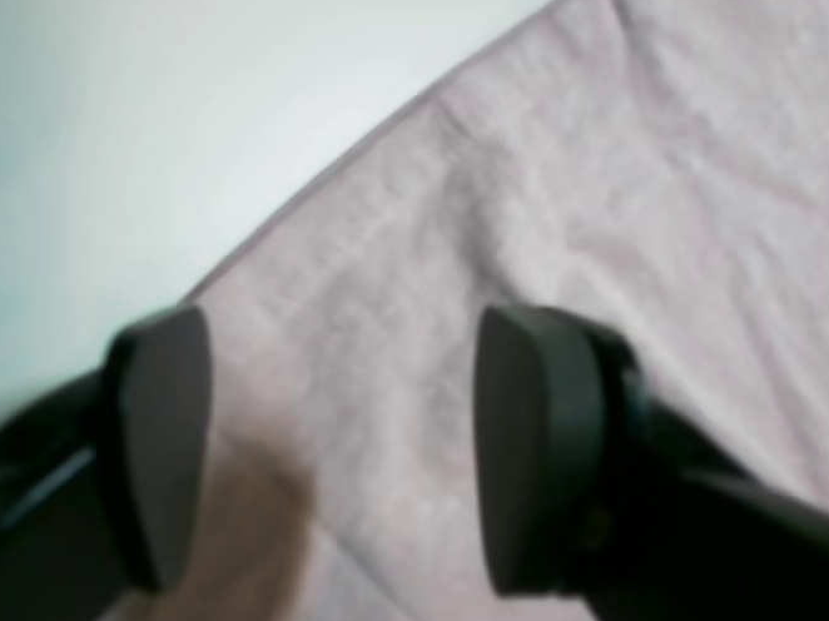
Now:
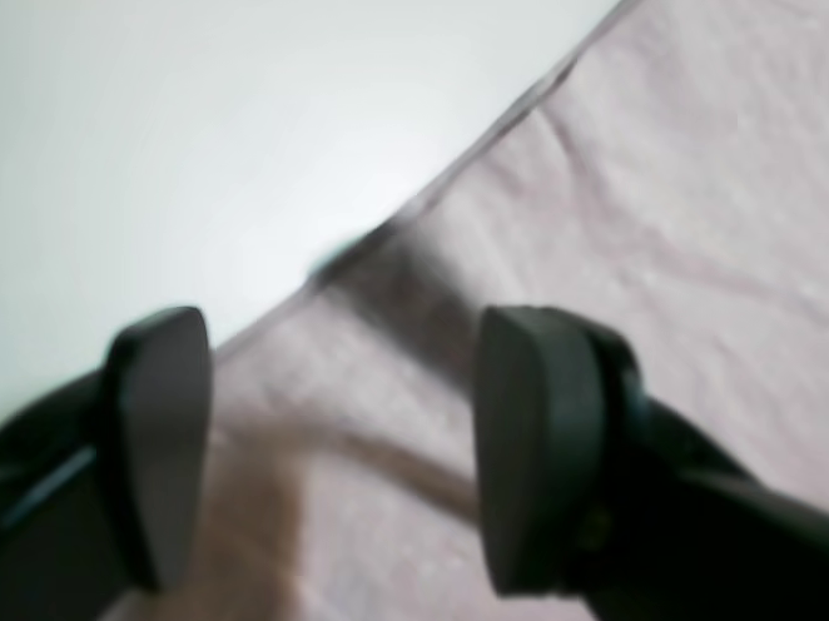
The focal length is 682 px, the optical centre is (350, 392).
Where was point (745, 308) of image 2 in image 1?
[790, 215]
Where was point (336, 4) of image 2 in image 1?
out of view
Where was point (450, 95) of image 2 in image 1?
out of view
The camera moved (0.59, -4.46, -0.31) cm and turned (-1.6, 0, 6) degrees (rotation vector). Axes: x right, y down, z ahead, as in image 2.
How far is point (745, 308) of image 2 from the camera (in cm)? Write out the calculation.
Match in image 1: (790, 215)
Lens distortion: small
With the camera's turn undone = (790, 215) rotated by (1.6, 0, -6) degrees = (772, 149)
Disparity in y = 149 − 308 = -159 px
Pixels from centre = 149 − 392 = -243 px
Depth = (focal length × move down − pixels from centre × move ahead) ÷ disparity = (682 × (-4.46) − (-243) × (-0.31)) ÷ (-159) = (-3041.72 − 75.33) ÷ (-159) = -3117.05 ÷ (-159) = 19.6 cm
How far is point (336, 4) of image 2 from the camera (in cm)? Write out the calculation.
Match in image 1: out of view, so can't triangulate
Estimated depth ≈ 16.0 cm
